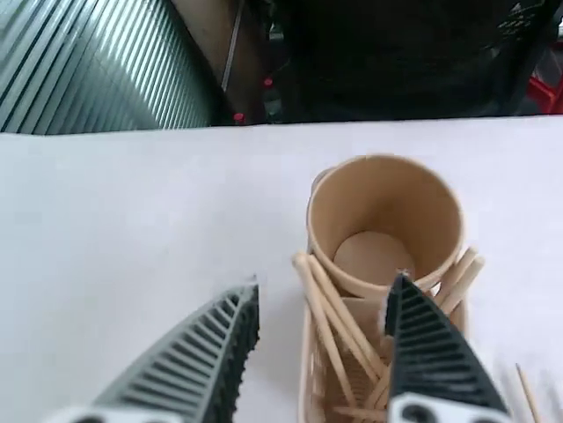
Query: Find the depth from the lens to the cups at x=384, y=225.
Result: 0.267 m
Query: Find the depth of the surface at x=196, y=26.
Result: 1.030 m
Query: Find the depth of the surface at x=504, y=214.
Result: 0.356 m
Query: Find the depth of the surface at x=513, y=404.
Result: 0.291 m
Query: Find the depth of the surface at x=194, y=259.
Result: 0.396 m
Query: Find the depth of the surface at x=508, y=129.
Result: 0.394 m
